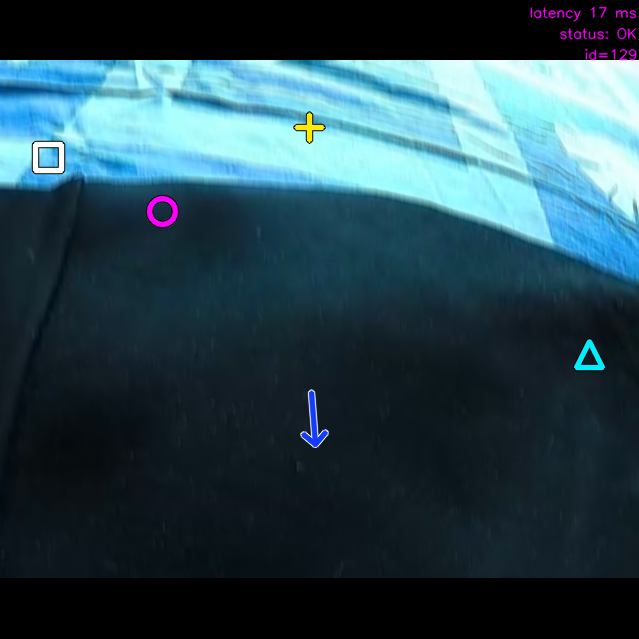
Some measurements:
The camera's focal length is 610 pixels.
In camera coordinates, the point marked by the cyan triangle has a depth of 17.6 centimeters.
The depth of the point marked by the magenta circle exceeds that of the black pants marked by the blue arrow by 3.8 centimeters.
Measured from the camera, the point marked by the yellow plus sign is 27.8 centimeters away.
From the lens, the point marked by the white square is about 22.0 centimeters away.
